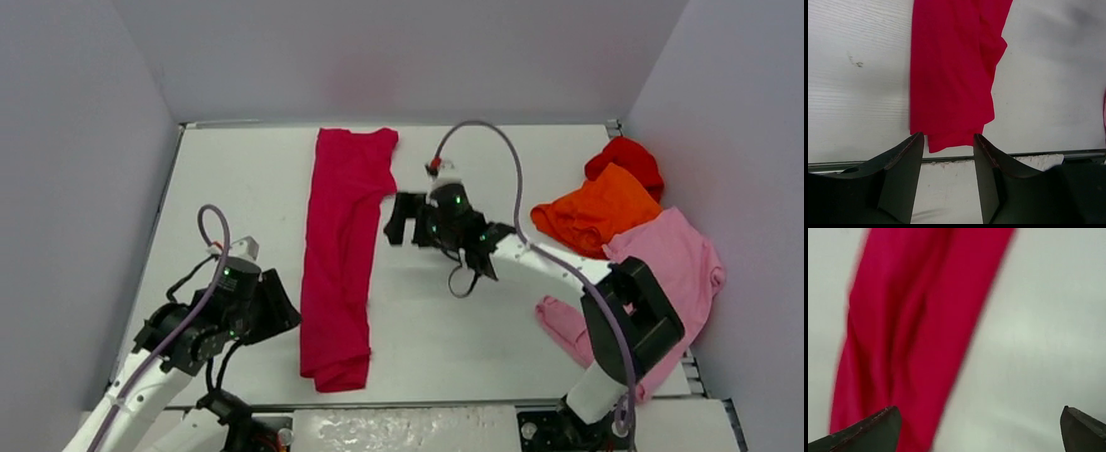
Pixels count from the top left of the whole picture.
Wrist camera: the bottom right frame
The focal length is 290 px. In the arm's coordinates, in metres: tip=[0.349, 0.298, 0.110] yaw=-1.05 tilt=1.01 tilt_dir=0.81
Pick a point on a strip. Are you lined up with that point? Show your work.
Strip: at (913, 337)
Going straight down, the gripper lands at: (1031, 407)
Error right in the picture: about -0.116 m
Error up in the picture: about 0.069 m
Picture right, in the arm's axes = (cos(yaw), sin(yaw)) = (cos(-1.05), sin(-1.05)) = (0.498, -0.867)
Picture up, in the arm's axes = (-sin(yaw), cos(yaw)) = (0.867, 0.498)
Move = error right * picture right + error up * picture up = -0.116 * (0.498, -0.867) + 0.069 * (0.867, 0.498) = (0.002, 0.135) m
Target = tip + move = (0.349, 0.298) + (0.002, 0.135) = (0.351, 0.433) m
Length of the move = sqrt(0.002^2 + 0.135^2) = 0.135 m
Lined up (within 0.02 m)? 0.135 >= 0.02, so no
